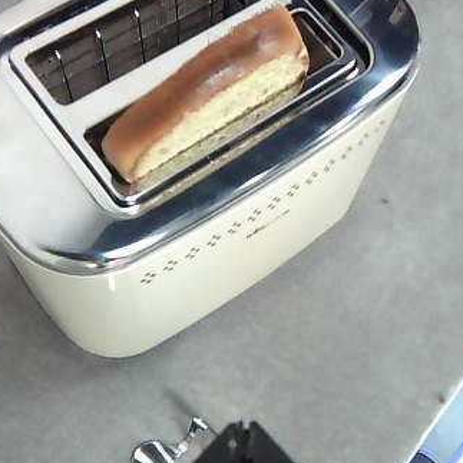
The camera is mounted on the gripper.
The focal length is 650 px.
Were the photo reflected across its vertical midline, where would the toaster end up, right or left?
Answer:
right
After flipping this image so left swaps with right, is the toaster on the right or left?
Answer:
right
